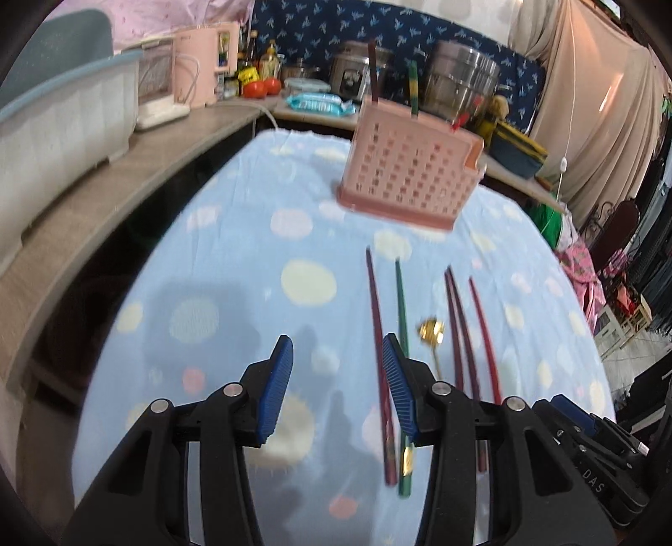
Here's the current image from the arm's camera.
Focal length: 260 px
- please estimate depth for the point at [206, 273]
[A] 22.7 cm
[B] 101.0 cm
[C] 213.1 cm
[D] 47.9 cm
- A
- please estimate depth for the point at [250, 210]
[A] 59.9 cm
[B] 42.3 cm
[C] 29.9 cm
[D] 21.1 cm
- C
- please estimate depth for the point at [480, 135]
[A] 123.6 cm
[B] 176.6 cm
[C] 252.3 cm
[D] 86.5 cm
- D
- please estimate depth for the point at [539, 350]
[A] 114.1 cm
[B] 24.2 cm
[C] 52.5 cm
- B
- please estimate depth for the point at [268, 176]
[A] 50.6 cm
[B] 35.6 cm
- B
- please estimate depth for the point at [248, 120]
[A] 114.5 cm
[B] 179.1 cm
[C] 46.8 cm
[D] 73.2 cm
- C
